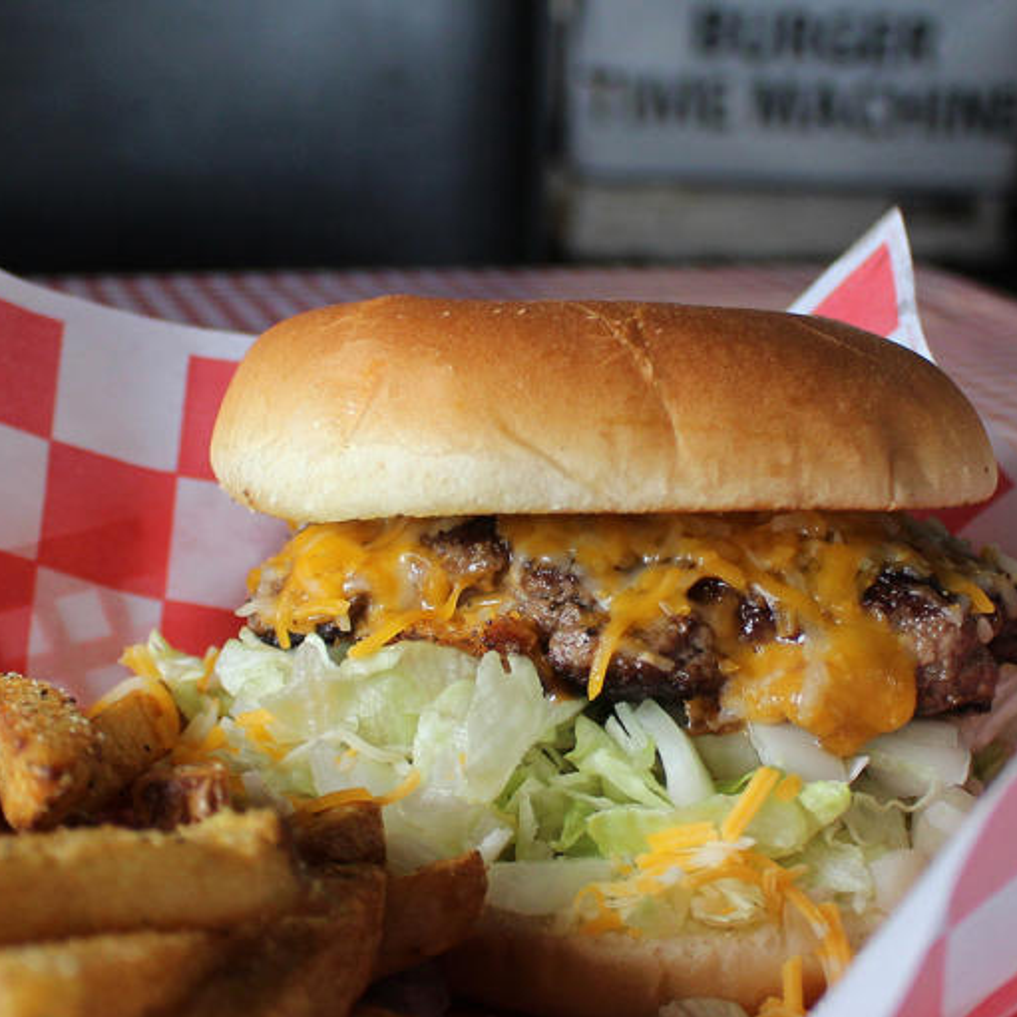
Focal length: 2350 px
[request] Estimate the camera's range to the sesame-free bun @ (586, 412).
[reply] Seen from the camera, the sesame-free bun @ (586, 412) lies at a depth of 325 mm.
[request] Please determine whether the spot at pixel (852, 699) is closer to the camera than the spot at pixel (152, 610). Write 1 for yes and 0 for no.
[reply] 1
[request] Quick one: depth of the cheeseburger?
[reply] Looking through the camera, the cheeseburger is about 329 mm away.
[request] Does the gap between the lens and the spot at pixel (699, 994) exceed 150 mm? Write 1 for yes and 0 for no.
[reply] 1
